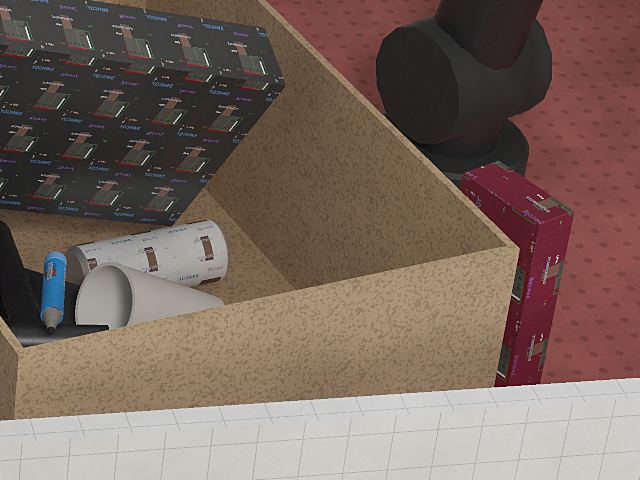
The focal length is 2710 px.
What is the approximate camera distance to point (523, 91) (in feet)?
7.97

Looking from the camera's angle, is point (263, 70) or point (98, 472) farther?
point (263, 70)

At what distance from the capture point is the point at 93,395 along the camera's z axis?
1853 millimetres

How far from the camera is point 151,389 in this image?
1877 millimetres

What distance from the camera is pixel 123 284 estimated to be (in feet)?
7.08

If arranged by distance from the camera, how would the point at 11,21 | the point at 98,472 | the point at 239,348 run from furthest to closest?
the point at 11,21 > the point at 239,348 > the point at 98,472

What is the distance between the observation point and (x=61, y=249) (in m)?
2.31

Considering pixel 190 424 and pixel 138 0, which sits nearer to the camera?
pixel 190 424

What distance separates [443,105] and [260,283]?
0.793 ft

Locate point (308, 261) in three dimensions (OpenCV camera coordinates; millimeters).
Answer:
(-10, 18, 2267)

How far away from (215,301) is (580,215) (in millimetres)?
433

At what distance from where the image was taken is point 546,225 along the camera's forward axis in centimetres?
210.5

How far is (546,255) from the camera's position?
2125mm

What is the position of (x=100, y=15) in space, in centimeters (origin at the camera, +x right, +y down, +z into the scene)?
(-16.9, -17.3, 208.5)

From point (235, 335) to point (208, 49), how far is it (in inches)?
12.82

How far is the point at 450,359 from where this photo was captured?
6.602ft

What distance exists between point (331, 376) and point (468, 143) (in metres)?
0.53

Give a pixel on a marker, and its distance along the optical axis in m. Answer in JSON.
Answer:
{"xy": [53, 290], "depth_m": 2.022}
